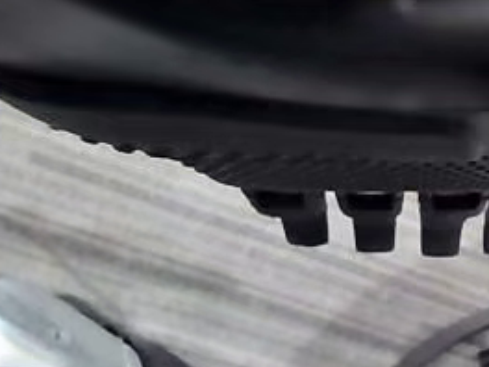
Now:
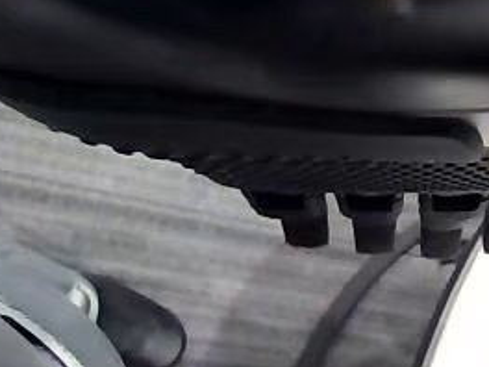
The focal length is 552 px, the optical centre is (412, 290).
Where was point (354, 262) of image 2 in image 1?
[397, 355]
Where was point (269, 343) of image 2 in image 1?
out of view
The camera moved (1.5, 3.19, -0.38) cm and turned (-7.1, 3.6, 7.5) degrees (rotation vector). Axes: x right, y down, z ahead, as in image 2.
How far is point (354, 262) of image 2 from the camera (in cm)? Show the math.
Same point in image 1: (397, 355)
Lens distortion: small
Corrected for the turn = (397, 355) rotated by (7.1, -3.6, -7.5) degrees = (367, 290)
Disparity in y = 290 − 262 = 28 px
Pixels from centre = 290 − 290 = 0 px
Depth = (focal length × move down − pixels from centre × move ahead) / disparity = (552 × 3.19 − 0 × (-0.38)) / 28 = (1760.88 − 0) / 28 = 1760.88 / 28 = 62.9 cm
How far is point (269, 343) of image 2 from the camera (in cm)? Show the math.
Same point in image 1: out of view, so can't triangulate
Depth ≈ 58.6 cm
